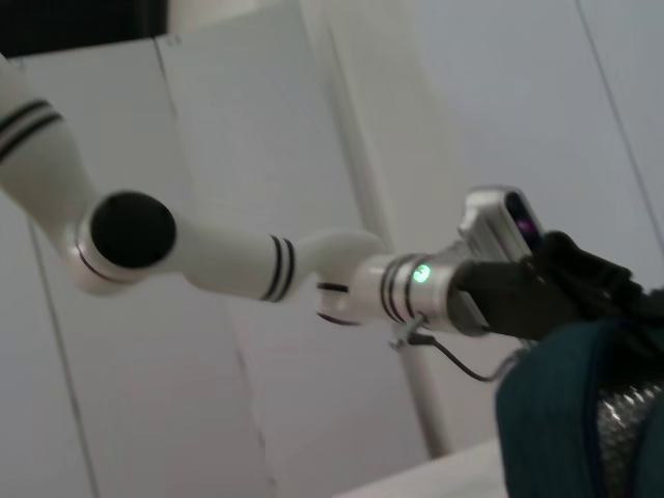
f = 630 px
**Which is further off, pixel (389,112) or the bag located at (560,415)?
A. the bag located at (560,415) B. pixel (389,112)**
B. pixel (389,112)

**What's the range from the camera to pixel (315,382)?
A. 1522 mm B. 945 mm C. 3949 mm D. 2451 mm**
A. 1522 mm

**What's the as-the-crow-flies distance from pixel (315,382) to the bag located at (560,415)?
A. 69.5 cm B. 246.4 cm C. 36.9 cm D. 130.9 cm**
D. 130.9 cm

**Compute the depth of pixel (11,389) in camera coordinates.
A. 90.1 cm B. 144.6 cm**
B. 144.6 cm

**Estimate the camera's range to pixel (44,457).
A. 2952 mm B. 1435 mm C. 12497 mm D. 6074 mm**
B. 1435 mm

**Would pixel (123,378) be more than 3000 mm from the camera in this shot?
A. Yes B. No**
B. No

